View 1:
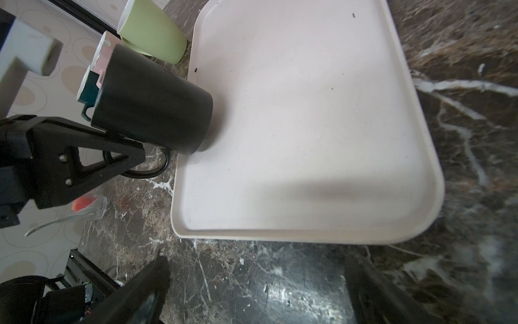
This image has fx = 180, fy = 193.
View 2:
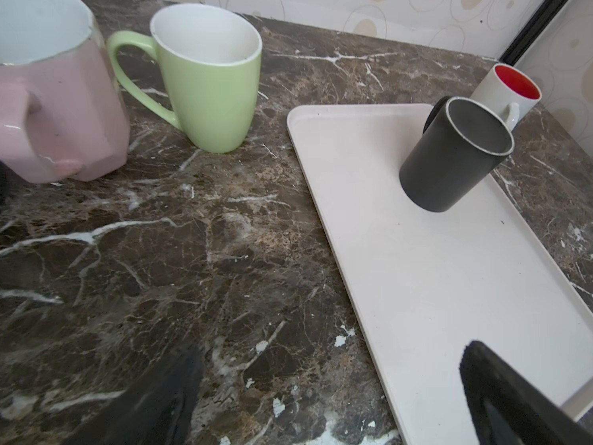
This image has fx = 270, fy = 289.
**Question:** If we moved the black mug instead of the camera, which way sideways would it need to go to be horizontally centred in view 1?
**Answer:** Right

